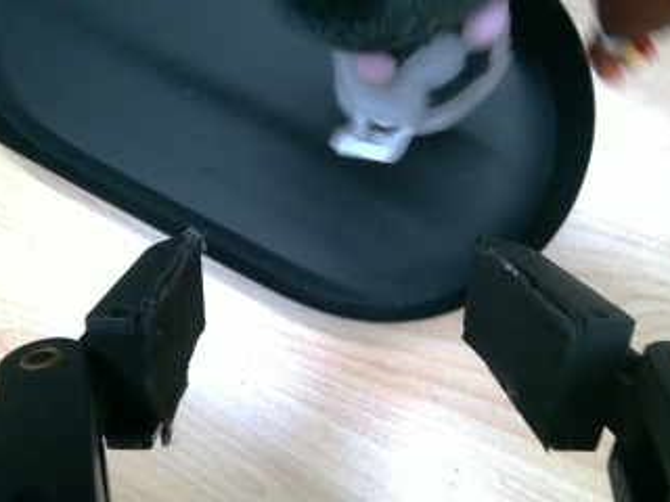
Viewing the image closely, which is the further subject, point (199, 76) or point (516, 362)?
point (199, 76)

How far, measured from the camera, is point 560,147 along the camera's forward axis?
0.653 feet

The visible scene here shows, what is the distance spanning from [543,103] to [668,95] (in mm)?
51

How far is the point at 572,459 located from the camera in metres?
0.21

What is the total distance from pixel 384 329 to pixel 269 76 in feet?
0.41

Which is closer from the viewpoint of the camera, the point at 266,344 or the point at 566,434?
the point at 566,434

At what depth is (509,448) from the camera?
0.682ft

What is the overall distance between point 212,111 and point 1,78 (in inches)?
4.33

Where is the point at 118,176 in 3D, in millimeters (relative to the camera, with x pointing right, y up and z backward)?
(-103, 36, -209)

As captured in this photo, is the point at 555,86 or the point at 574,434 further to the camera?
the point at 555,86

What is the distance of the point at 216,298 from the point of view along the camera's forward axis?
0.21 metres

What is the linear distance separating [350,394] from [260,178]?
0.351 ft

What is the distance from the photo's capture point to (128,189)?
209 mm

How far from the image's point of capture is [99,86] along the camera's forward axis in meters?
0.21

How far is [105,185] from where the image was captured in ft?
0.69

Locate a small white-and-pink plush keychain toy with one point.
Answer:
[415, 80]

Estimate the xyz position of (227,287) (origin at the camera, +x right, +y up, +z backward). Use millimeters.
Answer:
(-51, -17, -210)

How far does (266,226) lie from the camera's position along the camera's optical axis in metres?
0.21
